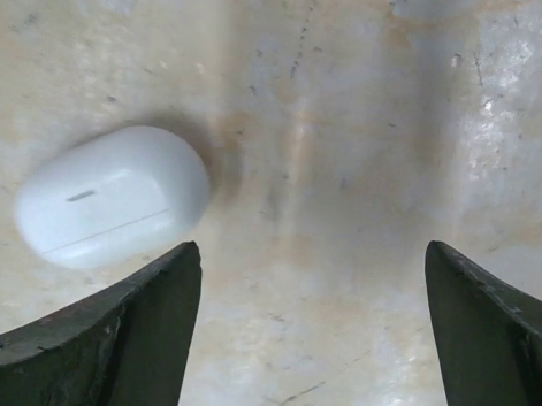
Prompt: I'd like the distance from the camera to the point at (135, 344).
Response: about 100 millimetres

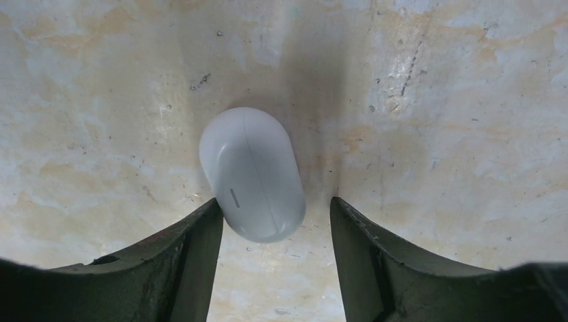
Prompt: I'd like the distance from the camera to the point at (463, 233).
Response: about 155 millimetres

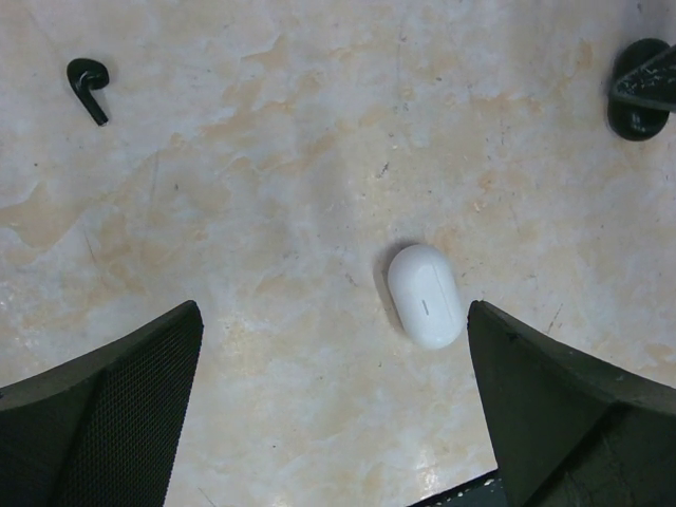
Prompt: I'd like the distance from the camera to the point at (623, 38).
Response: about 317 millimetres

